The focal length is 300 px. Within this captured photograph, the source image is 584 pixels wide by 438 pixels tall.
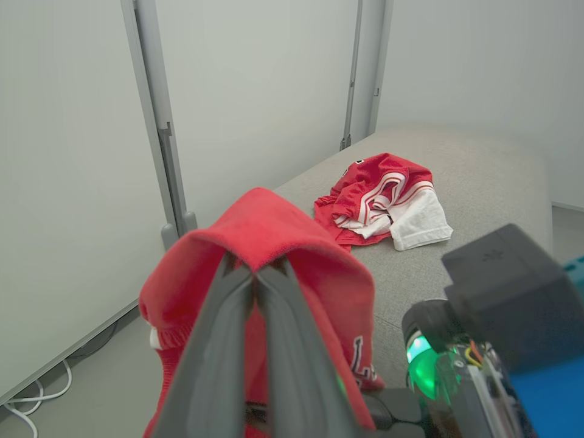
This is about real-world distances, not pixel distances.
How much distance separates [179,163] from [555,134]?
133.2cm

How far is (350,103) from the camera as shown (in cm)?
151.1

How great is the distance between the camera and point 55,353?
59.9 cm

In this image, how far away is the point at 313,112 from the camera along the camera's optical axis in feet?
4.088

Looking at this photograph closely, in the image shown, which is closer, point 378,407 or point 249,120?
point 378,407

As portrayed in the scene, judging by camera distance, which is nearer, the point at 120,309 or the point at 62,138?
the point at 62,138

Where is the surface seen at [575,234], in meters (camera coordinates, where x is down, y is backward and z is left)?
(0.056, -1.131, -1.026)

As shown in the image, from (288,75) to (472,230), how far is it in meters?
0.778

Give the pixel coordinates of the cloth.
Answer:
[267, 238]

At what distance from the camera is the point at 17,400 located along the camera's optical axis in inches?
22.60

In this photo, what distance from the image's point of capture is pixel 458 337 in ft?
0.339

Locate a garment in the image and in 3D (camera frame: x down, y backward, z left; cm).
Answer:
(383,197), at (-3.7, -52.4, -15.6)

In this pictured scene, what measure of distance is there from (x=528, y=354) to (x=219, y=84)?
84.1 centimetres

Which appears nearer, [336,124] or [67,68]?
[67,68]

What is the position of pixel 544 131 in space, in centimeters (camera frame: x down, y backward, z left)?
(-32.8, -114.7, -93.9)

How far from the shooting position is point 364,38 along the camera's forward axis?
4.467ft

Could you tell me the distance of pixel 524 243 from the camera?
95mm

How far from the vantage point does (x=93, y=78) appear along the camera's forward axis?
515mm

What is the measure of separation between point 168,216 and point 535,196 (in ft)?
2.901

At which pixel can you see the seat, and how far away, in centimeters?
(487,176), 73.4 centimeters
